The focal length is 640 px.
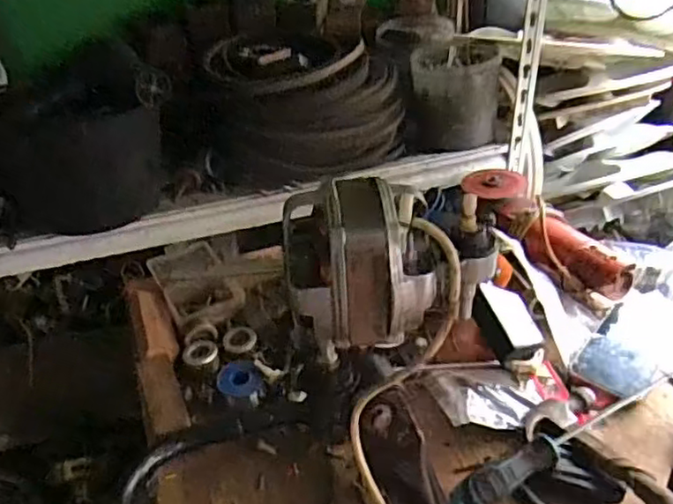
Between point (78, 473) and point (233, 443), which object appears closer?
point (233, 443)

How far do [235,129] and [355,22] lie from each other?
32.9cm

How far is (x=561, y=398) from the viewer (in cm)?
71.9

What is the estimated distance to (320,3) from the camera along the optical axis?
111.4 centimetres

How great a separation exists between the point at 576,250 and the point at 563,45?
1.241 feet

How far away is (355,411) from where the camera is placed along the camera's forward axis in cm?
39.6

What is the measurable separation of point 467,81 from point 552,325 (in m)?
0.39

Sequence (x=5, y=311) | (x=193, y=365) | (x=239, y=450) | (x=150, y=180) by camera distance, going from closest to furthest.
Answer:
(x=239, y=450), (x=193, y=365), (x=150, y=180), (x=5, y=311)

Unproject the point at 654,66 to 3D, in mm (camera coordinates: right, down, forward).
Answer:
(512, -300, 1049)

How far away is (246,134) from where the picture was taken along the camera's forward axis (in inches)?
39.29

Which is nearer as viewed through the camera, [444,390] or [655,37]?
[444,390]

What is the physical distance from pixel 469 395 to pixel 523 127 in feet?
1.61

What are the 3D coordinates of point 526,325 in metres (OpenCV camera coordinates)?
(0.223, 0.087, 0.758)

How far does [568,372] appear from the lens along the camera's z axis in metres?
0.75

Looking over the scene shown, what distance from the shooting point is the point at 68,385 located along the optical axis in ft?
3.23

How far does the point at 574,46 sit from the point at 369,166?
0.37 meters

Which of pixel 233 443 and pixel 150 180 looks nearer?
pixel 233 443

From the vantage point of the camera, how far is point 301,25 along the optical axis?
111.6 centimetres

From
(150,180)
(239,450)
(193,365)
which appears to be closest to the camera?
(239,450)

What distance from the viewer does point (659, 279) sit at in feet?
3.00

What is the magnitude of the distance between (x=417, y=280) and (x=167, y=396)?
1.496 feet

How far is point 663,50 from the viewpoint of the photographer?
3.364 ft

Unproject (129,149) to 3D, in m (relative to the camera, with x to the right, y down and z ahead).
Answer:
(-0.273, -0.135, 0.826)
